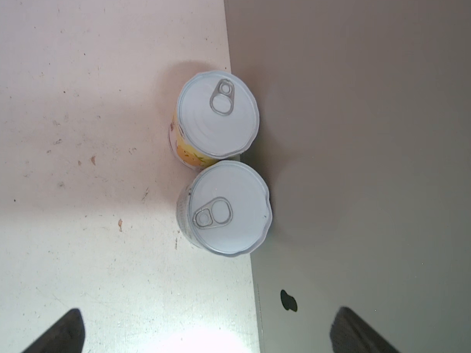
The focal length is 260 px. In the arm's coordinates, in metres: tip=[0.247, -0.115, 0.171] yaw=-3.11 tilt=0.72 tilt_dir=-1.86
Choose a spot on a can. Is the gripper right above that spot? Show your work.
Can: pixel (213, 128)
Spot straight below the gripper: (159, 272)
Gap right in the picture ≈ 0.036 m
Gap up in the picture ≈ 0.115 m
Picture right, in the arm's axes = (cos(yaw), sin(yaw)) = (cos(-3.11), sin(-3.11)) = (-1.000, -0.032)
Picture up, in the arm's axes = (-sin(yaw), cos(yaw)) = (0.032, -1.000)
Move = gap right × picture right + gap up × picture up = 0.036 × (-1.000, -0.032) + 0.115 × (0.032, -1.000) = (-0.032, -0.116) m
Target = tip + move = (0.247, -0.115) + (-0.032, -0.116) = (0.215, -0.231) m
Length of the move = √((-0.032)² + (-0.116)²) = 0.120 m
Lined up (within 0.02 m)? 0.120 ≥ 0.02, so no
